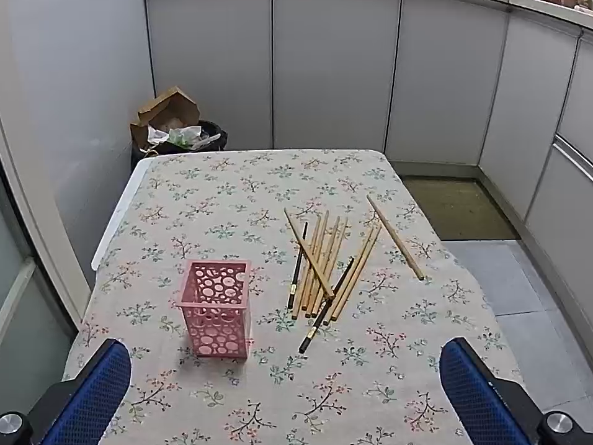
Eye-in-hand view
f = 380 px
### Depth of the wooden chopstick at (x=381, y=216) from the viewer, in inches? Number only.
27.6

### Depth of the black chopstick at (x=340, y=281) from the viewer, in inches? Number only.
22.5

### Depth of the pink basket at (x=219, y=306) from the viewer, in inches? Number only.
15.9

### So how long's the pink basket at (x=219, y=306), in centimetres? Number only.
12.1

